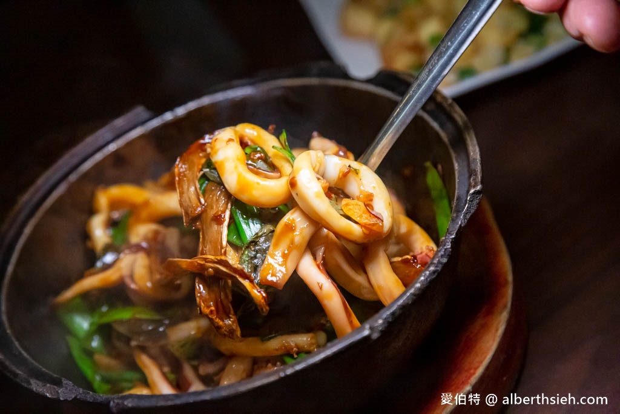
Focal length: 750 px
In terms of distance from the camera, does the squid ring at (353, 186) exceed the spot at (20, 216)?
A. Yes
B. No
B
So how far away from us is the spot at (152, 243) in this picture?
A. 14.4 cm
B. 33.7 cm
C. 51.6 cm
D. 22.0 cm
B
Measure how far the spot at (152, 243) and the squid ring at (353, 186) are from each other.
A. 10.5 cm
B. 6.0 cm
A
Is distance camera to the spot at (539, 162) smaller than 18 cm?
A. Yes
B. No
B
